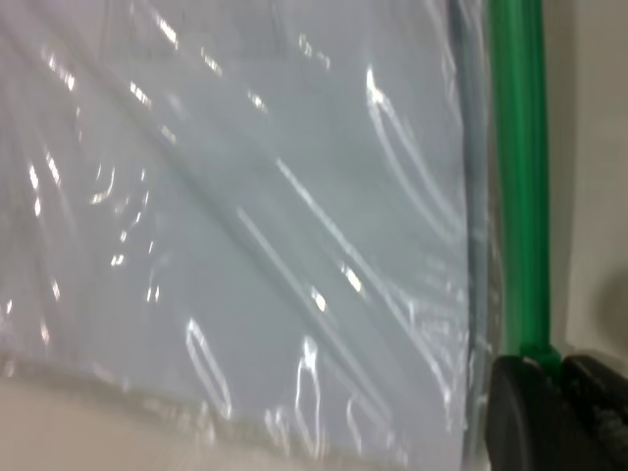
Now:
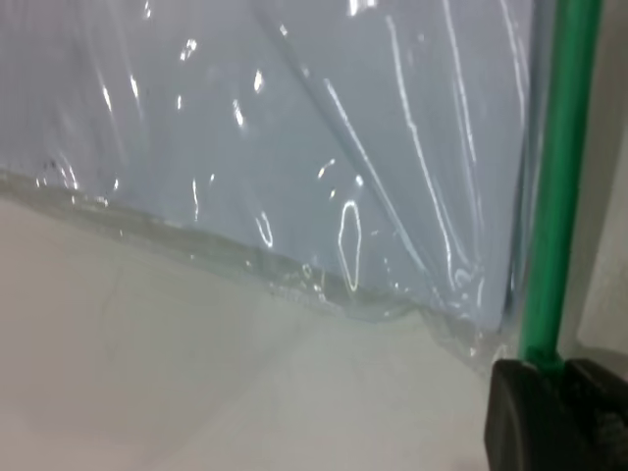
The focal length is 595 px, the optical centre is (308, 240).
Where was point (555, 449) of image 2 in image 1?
on the gripper
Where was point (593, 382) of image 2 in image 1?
on the gripper
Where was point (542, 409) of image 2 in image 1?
on the gripper
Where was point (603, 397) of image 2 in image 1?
on the gripper
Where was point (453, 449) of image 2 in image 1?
out of view
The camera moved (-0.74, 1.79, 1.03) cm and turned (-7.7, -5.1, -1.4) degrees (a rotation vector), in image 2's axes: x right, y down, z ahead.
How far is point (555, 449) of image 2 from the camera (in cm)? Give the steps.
Same point in image 1: it moves with the camera, so can't triangulate
Depth by eye ≈ 9.1 cm
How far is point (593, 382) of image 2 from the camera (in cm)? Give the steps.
Same point in image 1: it moves with the camera, so can't triangulate
Depth by eye ≈ 11.3 cm
